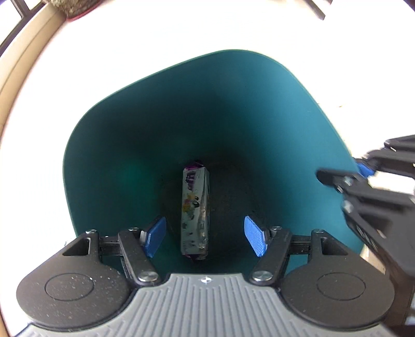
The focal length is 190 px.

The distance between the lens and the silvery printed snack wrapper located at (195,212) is 318mm.
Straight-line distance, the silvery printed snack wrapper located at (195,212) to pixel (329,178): 225mm.
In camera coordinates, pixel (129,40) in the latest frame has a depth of 518mm.
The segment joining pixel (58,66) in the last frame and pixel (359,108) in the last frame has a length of 1009mm.
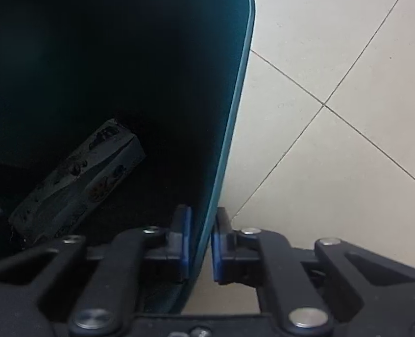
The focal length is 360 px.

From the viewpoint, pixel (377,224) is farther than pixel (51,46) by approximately 169mm.
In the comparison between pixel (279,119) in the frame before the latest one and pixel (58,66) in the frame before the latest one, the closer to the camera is pixel (279,119) in the frame before the latest one.
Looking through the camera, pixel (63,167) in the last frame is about 314mm away.
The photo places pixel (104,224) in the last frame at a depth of 338mm.
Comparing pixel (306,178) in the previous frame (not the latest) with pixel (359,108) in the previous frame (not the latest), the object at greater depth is pixel (359,108) in the previous frame (not the latest).
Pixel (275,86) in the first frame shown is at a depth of 161mm.
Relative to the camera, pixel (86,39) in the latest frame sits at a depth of 220mm.
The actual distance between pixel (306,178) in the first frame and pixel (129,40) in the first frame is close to 671mm.
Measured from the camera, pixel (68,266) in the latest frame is 76mm away.
